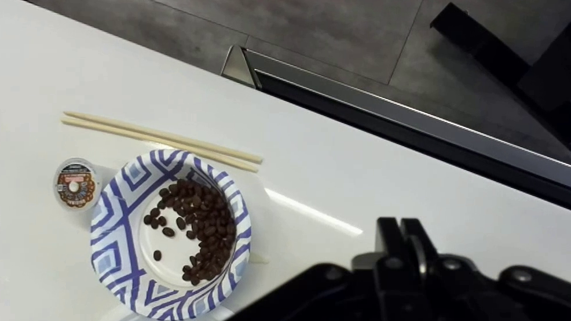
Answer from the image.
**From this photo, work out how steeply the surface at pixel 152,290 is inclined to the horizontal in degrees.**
67°.

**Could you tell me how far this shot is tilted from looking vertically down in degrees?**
17°.

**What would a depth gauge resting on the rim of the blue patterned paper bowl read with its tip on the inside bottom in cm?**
4 centimeters.

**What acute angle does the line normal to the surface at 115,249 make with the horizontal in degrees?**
30°.

